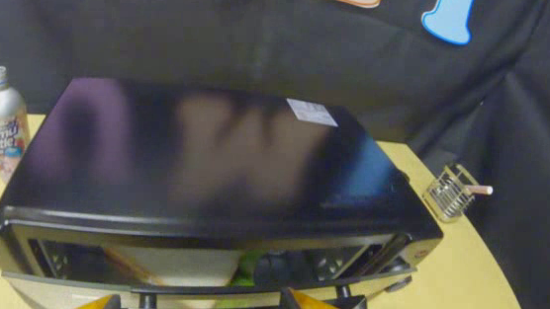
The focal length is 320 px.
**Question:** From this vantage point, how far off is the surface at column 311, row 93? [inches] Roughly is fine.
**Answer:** 26 in

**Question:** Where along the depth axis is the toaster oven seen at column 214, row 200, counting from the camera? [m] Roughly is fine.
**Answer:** 0.18 m

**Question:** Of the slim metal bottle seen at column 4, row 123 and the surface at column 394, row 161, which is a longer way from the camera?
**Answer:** the surface at column 394, row 161

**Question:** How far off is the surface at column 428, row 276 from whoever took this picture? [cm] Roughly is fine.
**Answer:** 45 cm

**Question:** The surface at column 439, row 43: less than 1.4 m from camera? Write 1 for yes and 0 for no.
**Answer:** 1

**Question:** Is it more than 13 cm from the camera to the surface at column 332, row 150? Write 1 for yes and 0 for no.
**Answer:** 1

